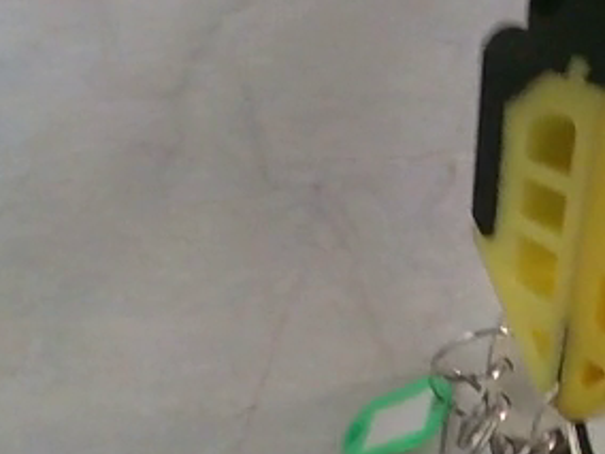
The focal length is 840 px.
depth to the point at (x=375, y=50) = 379 mm
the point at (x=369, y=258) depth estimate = 305 mm
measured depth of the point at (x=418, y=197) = 323 mm
